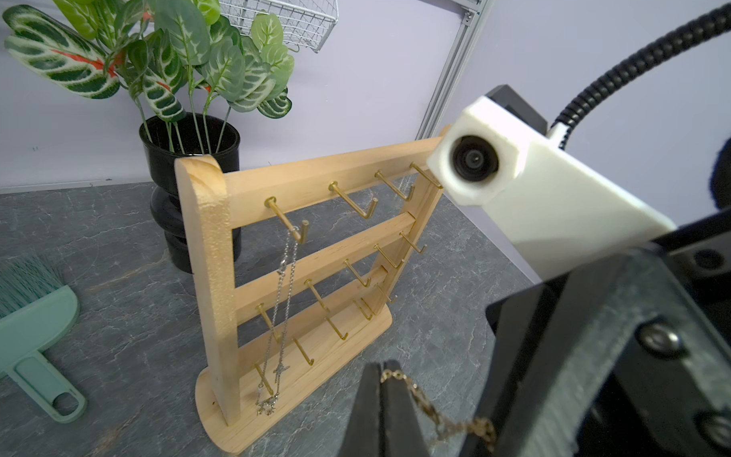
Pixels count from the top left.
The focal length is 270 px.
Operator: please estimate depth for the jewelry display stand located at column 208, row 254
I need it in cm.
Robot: About 12.8cm.
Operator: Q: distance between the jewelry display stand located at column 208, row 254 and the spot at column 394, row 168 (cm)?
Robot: About 13.0cm.
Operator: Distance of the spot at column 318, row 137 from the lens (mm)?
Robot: About 650mm.
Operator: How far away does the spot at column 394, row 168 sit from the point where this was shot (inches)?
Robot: About 7.9in.
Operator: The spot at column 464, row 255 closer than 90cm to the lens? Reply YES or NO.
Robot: YES.
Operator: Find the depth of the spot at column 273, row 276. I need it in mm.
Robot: About 199mm.
